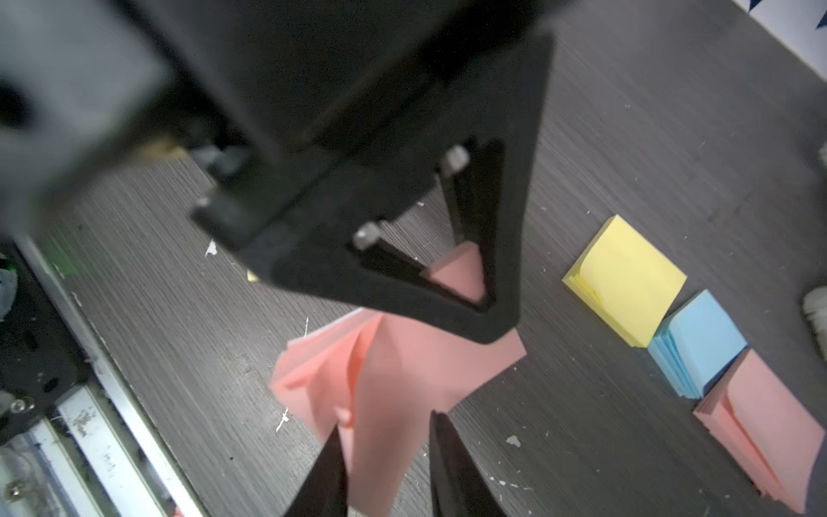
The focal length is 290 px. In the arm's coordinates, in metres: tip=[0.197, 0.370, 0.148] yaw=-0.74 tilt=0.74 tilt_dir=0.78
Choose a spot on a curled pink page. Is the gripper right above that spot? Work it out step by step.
Curled pink page: pixel (366, 378)
Going straight down, the gripper lands at: (400, 426)
Error right in the image ≈ -0.011 m
Error up in the image ≈ 0.015 m
Image right, in the arm's axes = (cos(yaw), sin(yaw)) = (cos(-0.74), sin(-0.74)) = (0.738, -0.674)
Image up, in the arm's axes = (-sin(yaw), cos(yaw)) = (0.674, 0.738)
Move = error right · image right + error up · image up = -0.011 · (0.738, -0.674) + 0.015 · (0.674, 0.738) = (0.002, 0.018) m
Target = tip + move = (0.197, 0.370) + (0.002, 0.018) = (0.199, 0.388) m
Length of the move = √(0.002² + 0.018²) = 0.018 m
Lined up (within 0.02 m)? 0.018 < 0.02, so yes
